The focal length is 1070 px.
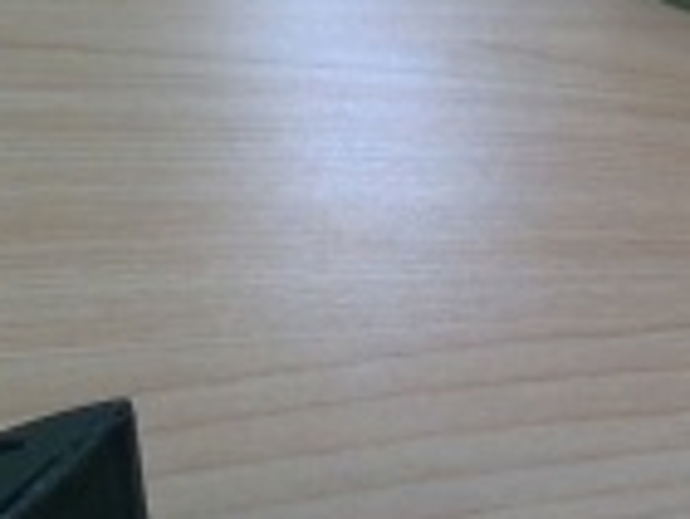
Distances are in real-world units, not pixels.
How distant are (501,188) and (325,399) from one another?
0.066 m

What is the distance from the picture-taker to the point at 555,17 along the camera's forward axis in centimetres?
26.6

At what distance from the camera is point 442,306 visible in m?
0.181

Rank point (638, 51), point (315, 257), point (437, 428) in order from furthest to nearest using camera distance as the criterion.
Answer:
point (638, 51)
point (315, 257)
point (437, 428)

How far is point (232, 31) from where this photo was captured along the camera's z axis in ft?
0.802

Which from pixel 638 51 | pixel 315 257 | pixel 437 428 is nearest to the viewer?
pixel 437 428

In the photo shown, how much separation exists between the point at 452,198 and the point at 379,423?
0.060 m

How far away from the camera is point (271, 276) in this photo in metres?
0.184

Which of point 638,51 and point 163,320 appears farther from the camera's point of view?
point 638,51

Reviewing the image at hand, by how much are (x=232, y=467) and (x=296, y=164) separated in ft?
0.242

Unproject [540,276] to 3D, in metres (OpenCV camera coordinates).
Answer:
(0.035, 0.003, 0.189)

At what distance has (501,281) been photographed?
0.187m

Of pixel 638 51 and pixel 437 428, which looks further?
pixel 638 51

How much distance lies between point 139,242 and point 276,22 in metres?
0.080

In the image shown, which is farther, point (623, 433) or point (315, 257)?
point (315, 257)

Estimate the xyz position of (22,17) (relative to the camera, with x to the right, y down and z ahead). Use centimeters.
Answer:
(-6.3, -4.8, 24.0)

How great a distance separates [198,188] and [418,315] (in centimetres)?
4.8

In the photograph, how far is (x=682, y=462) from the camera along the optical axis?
0.157 meters

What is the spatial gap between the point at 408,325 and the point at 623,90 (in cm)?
9.8

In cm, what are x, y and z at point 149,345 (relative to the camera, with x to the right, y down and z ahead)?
(-2.8, 1.3, 17.0)

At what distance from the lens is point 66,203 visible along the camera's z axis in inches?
7.68

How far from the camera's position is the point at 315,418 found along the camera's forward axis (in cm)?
16.1

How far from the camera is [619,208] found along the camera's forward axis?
8.14 inches
